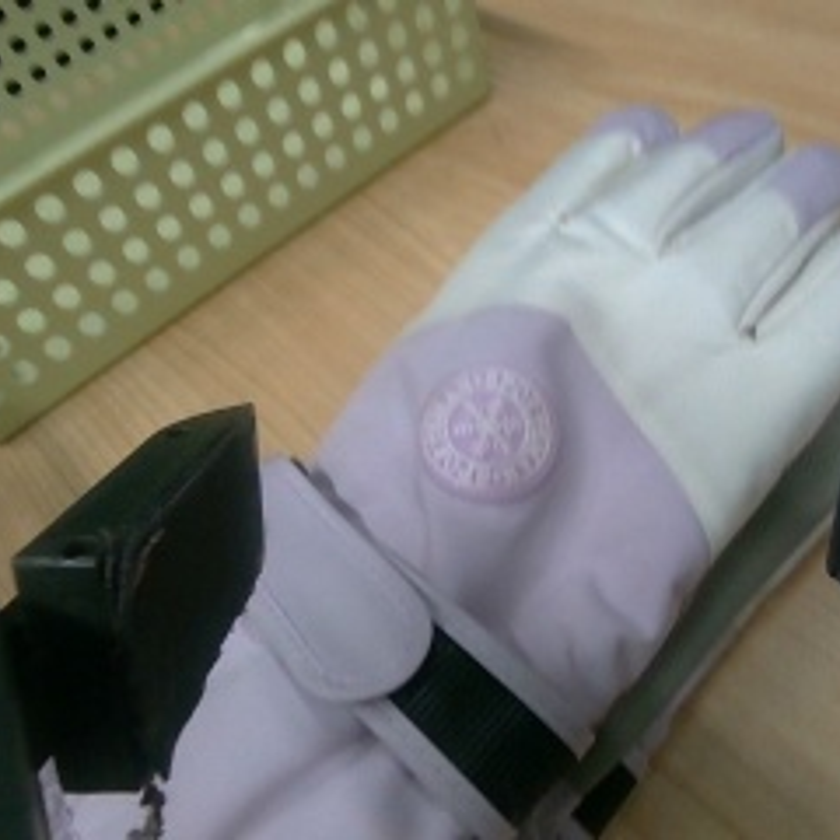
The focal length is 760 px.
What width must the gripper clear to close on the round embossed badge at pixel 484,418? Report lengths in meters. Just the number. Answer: 0.027
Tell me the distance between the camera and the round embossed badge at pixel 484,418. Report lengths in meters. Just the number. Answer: 0.155
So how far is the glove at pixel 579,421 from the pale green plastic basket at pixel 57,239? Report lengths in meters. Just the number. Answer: 0.203
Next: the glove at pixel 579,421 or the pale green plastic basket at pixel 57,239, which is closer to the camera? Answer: glove
